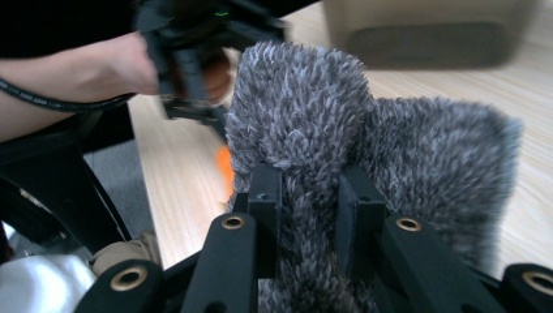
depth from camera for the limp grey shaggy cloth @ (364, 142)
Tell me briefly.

0.097 m from the camera.

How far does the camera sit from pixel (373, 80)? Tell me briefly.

Roughly 0.336 m.

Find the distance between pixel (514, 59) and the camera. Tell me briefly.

0.303 m or so.

